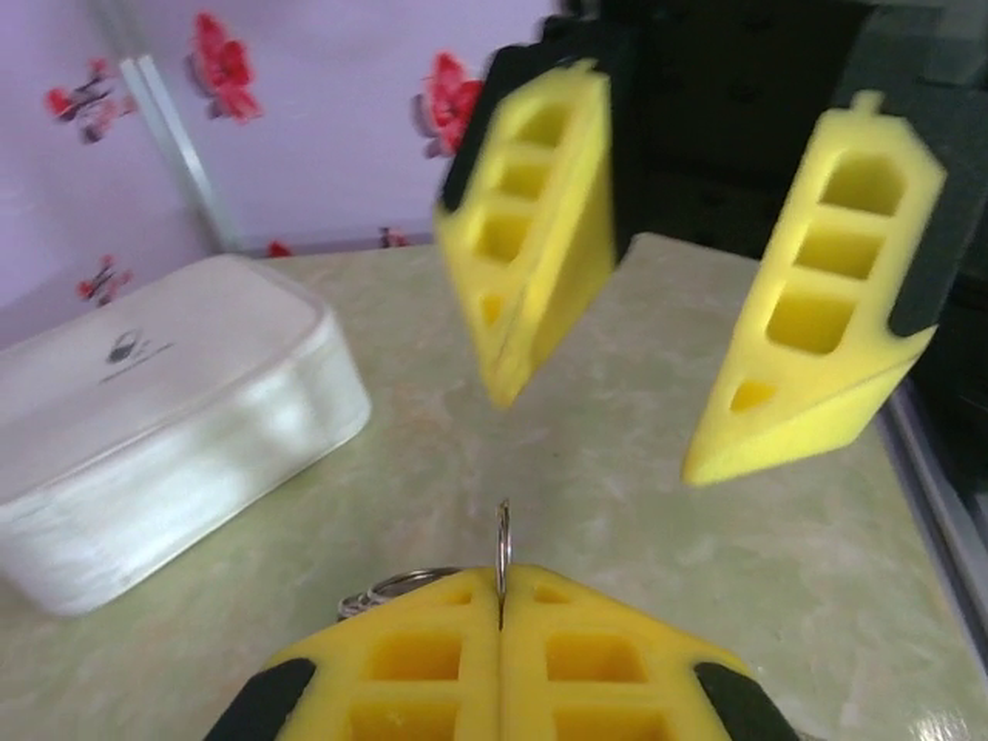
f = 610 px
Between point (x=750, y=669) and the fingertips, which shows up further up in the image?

In the image, the fingertips appear further up.

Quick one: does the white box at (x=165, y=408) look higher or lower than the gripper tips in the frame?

The white box at (x=165, y=408) is higher in the frame.

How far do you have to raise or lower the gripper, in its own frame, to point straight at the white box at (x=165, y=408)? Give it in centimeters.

The gripper should go 13.1 centimeters down.

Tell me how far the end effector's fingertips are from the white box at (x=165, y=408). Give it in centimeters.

About 34.7 centimeters straight-line.

